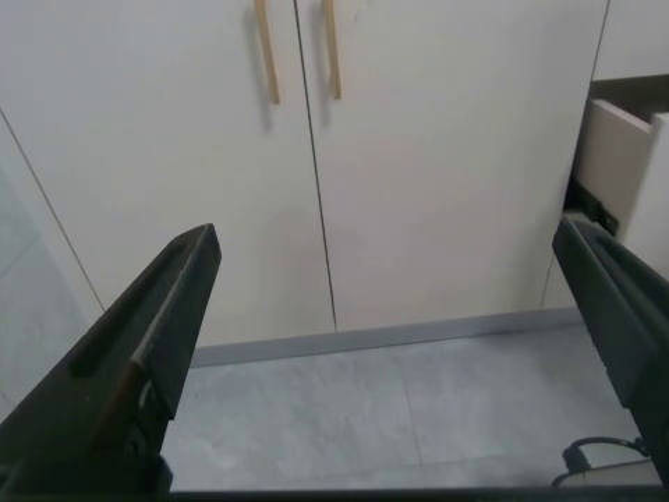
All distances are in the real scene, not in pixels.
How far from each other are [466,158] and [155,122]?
1.508 ft

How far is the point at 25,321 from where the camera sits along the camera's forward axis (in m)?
0.666

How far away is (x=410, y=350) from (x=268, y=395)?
1.030 ft

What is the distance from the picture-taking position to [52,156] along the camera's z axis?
25.59 inches

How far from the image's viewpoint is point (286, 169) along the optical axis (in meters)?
0.698

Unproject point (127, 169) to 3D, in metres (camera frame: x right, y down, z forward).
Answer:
(-0.299, -0.118, 0.673)

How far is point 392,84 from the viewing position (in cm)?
63.7

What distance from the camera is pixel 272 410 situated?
0.908 m

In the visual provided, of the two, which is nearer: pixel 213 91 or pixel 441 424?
pixel 213 91

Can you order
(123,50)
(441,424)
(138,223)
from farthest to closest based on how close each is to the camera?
(441,424) → (138,223) → (123,50)

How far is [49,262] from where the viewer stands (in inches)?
28.90

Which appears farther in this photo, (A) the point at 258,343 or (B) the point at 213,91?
(A) the point at 258,343

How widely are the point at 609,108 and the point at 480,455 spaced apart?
2.043 ft

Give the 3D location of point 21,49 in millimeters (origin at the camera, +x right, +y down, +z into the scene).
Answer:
(-381, -246, 572)

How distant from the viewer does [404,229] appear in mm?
779

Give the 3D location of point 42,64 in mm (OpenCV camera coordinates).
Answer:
(-364, -233, 584)

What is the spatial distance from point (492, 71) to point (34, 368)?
783 millimetres

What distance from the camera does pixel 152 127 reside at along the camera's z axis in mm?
643

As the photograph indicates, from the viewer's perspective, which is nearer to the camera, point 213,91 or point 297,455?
point 213,91

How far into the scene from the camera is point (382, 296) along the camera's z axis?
0.867 m

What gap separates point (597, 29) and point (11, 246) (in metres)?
0.871

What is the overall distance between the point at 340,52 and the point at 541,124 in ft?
1.073

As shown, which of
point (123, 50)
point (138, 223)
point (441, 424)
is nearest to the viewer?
point (123, 50)
